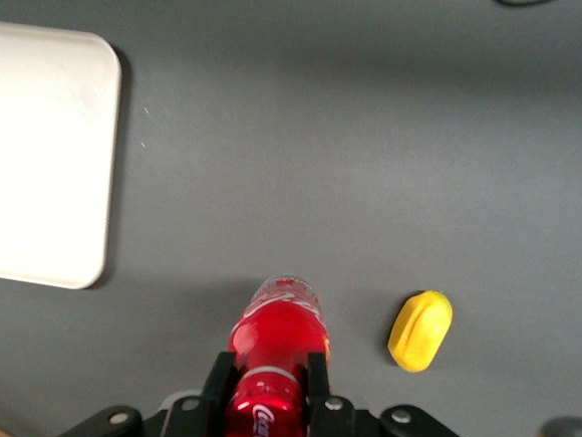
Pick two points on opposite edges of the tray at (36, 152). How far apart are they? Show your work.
Physical span ≈ 27.2 cm
Edges: (23, 281), (45, 28)
Span in pixels = sqrt((45 - 23)^2 + (281 - 28)^2) = 254 px
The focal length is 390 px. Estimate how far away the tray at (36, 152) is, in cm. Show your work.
Depth = focal length * physical span / span in pixels = 390 * 27.2 / 254 = 41.8 cm
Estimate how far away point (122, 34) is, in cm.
39.7
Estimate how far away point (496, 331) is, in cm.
40.2
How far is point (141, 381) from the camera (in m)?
0.431
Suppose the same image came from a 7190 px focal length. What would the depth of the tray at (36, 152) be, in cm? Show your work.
Depth = focal length * physical span / span in pixels = 7190 * 27.2 / 254 = 770.0 cm
